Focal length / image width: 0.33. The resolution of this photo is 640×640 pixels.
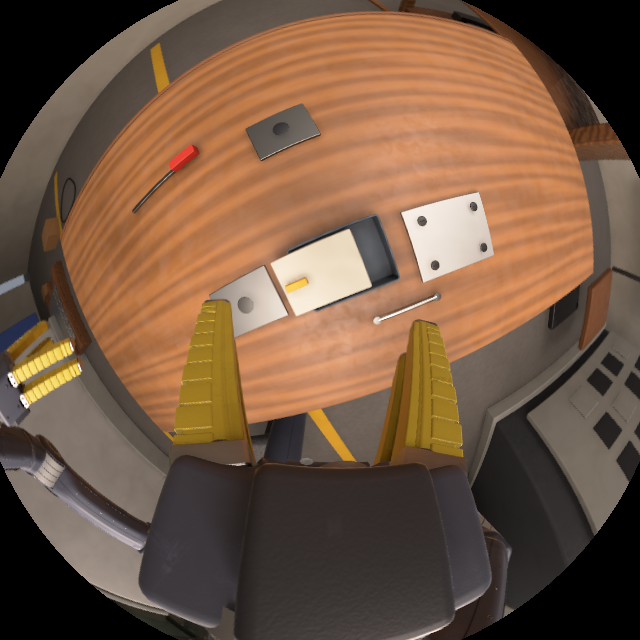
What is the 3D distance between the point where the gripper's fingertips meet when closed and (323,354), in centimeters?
27.1

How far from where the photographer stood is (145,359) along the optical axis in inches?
17.84

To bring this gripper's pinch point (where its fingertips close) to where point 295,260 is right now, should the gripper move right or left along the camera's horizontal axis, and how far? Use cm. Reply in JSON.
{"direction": "left", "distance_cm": 3.7}

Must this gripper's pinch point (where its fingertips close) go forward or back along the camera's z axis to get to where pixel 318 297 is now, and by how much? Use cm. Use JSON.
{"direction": "forward", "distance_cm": 17.9}

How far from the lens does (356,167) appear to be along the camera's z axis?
0.908 feet

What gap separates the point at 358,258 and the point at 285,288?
4.64 inches

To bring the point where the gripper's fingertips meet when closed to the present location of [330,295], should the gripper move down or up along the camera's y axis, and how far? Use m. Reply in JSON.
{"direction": "up", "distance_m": 0.048}

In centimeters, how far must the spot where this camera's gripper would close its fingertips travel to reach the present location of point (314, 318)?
23.6

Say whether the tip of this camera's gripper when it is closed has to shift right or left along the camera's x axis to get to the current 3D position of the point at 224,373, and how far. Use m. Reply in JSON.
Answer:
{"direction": "left", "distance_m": 0.039}

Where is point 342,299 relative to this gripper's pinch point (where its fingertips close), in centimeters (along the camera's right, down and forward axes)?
(3.5, -4.3, 18.7)

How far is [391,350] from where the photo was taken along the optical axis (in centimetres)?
40.2

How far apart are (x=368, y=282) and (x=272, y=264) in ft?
0.488

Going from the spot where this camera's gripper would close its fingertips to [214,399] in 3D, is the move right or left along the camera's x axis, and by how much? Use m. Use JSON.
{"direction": "left", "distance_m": 0.038}

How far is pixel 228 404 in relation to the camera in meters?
0.064

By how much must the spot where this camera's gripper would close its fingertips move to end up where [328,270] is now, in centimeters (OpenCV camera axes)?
(1.2, -8.4, 16.2)

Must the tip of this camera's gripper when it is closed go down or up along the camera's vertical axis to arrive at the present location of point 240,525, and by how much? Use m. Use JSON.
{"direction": "down", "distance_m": 0.035}

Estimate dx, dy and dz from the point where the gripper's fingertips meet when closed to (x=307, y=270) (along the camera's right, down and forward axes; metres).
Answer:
(-0.019, -0.085, 0.163)

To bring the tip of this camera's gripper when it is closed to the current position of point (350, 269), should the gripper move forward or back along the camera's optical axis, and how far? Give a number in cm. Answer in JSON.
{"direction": "forward", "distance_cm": 15.9}

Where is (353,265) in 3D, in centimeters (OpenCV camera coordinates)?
(5.0, -8.1, 30.3)

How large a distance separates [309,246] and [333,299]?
0.089m
